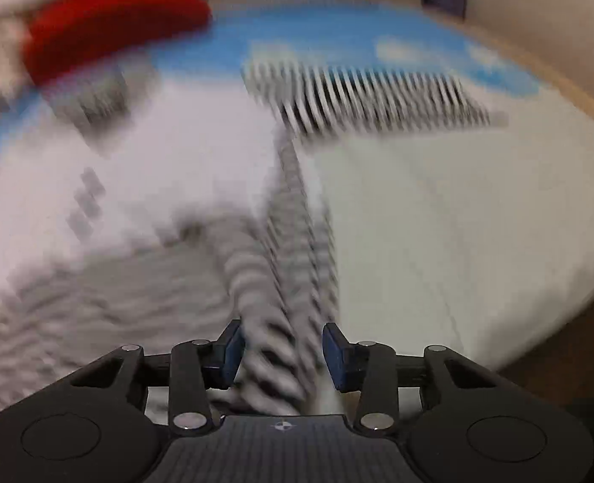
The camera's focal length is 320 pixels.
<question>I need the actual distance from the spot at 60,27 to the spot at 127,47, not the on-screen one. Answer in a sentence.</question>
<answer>The direct distance between the spot at 60,27 and the spot at 127,47 works out to 229 mm.</answer>
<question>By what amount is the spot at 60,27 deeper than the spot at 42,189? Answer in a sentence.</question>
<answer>The offset in depth of the spot at 60,27 relative to the spot at 42,189 is 188 mm.</answer>
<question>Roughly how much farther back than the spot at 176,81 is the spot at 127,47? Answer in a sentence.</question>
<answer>The front-to-back separation from the spot at 176,81 back to the spot at 127,47 is 141 mm.</answer>
